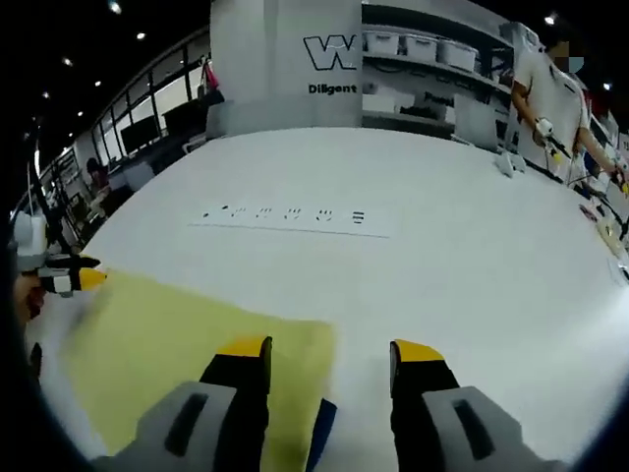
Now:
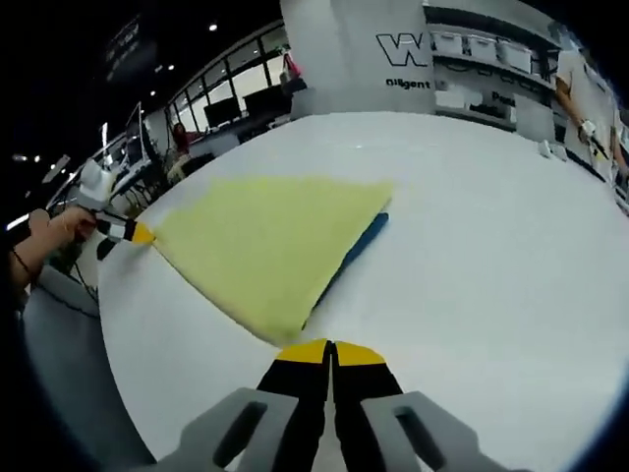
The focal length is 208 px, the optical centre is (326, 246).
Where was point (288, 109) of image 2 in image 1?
[203, 127]
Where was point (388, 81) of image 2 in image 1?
[311, 87]
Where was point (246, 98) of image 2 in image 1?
[166, 115]
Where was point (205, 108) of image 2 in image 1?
[124, 131]
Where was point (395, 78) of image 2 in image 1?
[319, 83]
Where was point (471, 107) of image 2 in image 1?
[401, 110]
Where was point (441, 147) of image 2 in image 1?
[379, 205]
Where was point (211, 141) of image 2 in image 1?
[127, 170]
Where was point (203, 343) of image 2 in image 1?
out of view
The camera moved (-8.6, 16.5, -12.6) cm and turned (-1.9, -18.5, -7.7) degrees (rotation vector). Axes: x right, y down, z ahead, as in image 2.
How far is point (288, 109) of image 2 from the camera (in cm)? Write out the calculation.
Same point in image 1: (203, 127)
Lens distortion: too large to triangulate
Depth ~ 214.2 cm
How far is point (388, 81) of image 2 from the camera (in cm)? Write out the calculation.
Same point in image 1: (311, 87)
Lens distortion: too large to triangulate
Depth ~ 179.1 cm
